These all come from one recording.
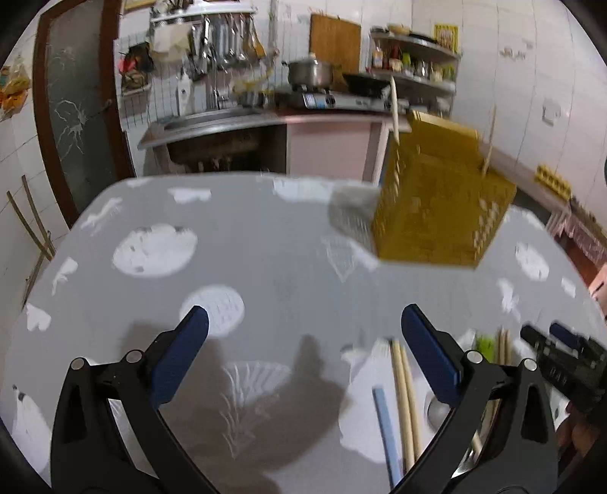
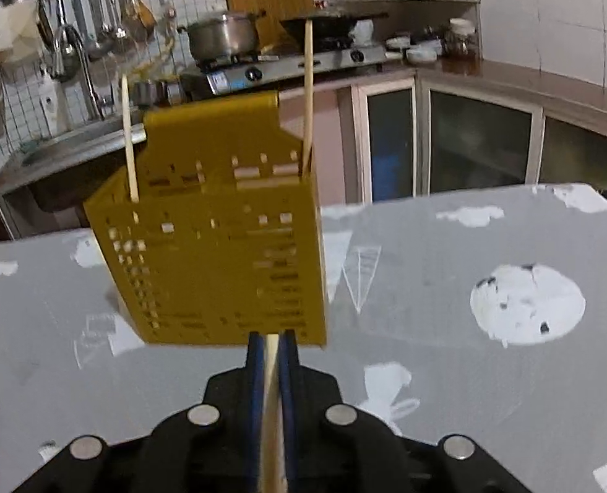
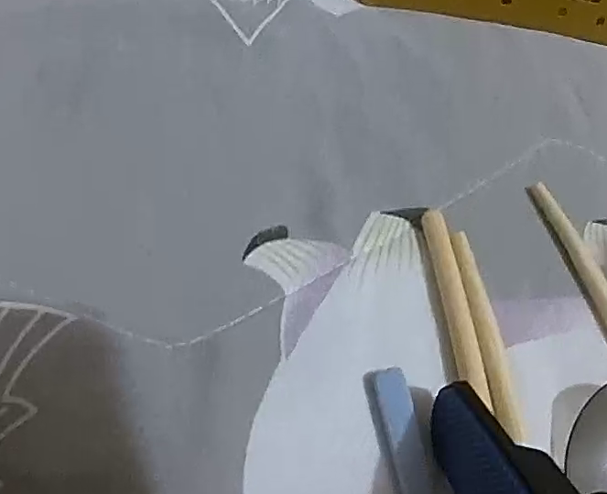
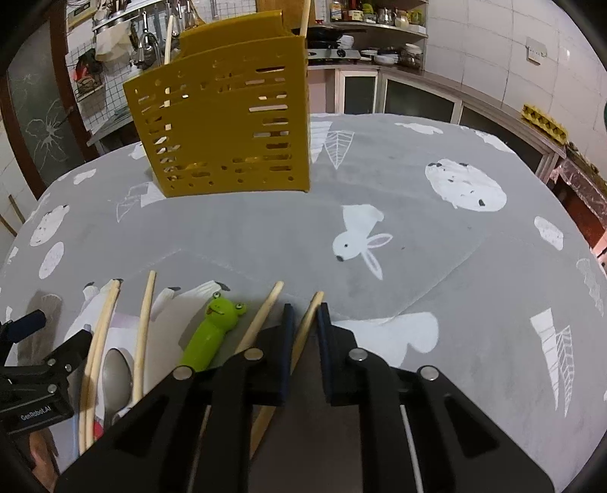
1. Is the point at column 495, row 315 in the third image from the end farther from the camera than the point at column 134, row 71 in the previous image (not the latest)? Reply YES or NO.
YES.
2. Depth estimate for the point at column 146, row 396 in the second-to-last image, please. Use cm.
11.3 cm.
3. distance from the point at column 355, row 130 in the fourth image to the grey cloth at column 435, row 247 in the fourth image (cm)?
19.3 cm.
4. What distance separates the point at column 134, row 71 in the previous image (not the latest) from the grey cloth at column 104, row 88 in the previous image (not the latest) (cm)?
1.2 cm.
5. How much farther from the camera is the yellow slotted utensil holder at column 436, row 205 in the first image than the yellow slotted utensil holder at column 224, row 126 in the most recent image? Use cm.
5.6 cm.
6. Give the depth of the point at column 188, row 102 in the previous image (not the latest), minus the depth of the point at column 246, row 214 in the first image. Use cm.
-15.2 cm.
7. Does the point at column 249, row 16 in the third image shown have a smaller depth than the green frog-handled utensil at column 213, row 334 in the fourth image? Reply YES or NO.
NO.
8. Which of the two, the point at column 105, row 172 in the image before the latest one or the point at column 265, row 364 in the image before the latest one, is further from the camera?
The point at column 105, row 172 in the image before the latest one.
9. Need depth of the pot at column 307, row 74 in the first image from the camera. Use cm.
97.8 cm.
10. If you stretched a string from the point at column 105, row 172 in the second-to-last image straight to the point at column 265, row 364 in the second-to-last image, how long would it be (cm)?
6.7 cm.
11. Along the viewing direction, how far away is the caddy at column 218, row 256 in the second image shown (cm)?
23.8 cm.
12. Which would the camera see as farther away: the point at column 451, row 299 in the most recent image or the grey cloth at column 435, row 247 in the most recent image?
The grey cloth at column 435, row 247 in the most recent image.
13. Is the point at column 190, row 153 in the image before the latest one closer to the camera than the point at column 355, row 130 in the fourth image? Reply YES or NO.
YES.
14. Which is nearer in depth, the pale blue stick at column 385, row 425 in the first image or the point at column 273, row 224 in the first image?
The pale blue stick at column 385, row 425 in the first image.
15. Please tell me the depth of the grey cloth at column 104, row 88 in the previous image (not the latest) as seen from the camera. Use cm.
16.0 cm.
